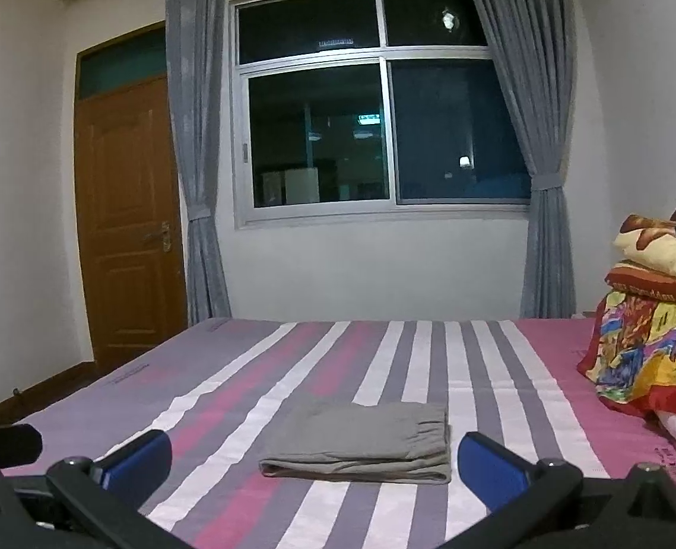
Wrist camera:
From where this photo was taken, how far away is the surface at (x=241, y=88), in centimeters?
232.9 cm
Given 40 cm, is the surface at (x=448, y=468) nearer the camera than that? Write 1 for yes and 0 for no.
0
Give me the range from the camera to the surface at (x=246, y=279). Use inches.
93.3 in
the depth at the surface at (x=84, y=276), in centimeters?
251.1 cm
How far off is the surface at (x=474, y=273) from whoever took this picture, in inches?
86.2 in
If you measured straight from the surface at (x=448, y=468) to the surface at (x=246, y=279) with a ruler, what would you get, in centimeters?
190.7 cm
